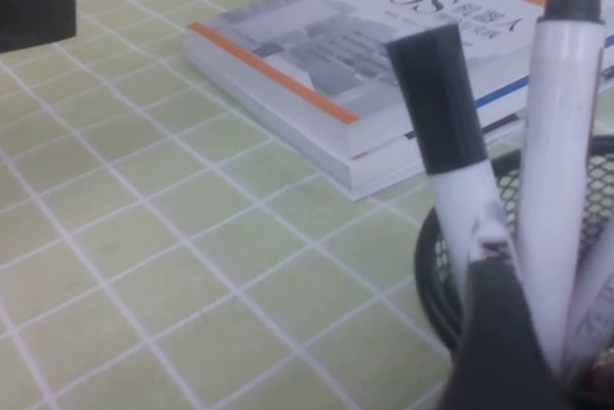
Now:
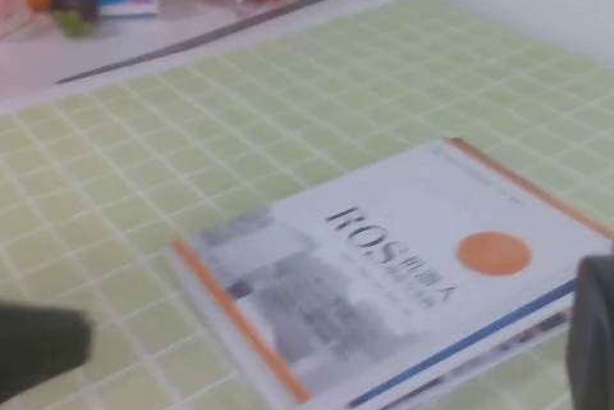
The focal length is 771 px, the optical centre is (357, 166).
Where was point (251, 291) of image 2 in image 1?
[280, 49]
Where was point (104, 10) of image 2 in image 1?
out of view
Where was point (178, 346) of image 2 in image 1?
[206, 124]
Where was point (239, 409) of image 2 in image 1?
[279, 165]
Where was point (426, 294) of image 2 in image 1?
[488, 28]
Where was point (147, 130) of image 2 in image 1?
out of view
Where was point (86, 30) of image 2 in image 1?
out of view
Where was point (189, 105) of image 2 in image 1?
out of view
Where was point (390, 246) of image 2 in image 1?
out of view
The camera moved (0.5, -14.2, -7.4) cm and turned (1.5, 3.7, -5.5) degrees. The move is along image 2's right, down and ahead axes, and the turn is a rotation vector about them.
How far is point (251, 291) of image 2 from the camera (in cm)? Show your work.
Same point in image 1: (280, 49)
Lens distortion: small
Corrected for the turn = (280, 49) rotated by (-1.5, -3.7, 5.5) degrees = (240, 59)
Parallax in y = 59 - 291 = -232 px
Pixels from centre = 59 - 166 = -107 px
Depth = (focal length * move down - pixels from centre * move ahead) / parallax = (771 * (-14.2) - (-107) * (-7.4)) / (-232) = (-10948.2 - 791.8) / (-232) = -11740 / (-232) = 50.6 cm
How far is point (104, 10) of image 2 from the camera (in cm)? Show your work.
Same point in image 1: out of view, so can't triangulate
Estimated depth ≈ 107.3 cm
